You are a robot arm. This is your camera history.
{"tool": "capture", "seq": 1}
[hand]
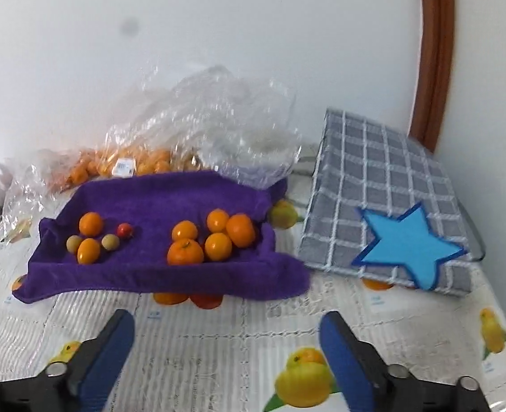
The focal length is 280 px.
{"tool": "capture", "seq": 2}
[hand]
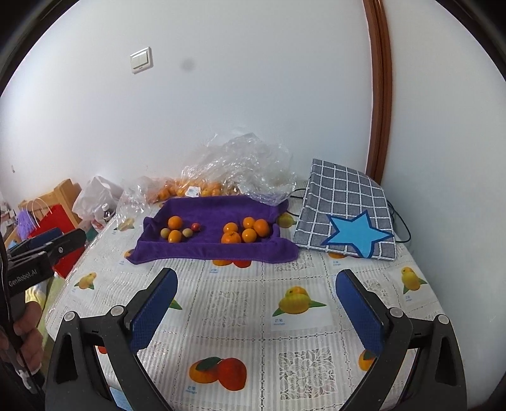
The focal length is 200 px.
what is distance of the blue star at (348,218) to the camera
0.444 m
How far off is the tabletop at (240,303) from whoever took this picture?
0.308 m
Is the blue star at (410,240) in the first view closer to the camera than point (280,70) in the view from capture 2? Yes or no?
Yes
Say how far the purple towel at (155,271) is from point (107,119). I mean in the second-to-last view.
0.430 m
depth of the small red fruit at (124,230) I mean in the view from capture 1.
0.356 m
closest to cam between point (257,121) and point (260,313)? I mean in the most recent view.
Point (260,313)
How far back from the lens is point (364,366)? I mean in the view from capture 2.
0.184 m
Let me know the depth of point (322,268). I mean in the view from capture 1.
0.300 m
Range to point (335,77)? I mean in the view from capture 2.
0.478 m
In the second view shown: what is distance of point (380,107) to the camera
0.482 m
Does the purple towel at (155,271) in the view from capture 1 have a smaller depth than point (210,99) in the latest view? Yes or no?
Yes
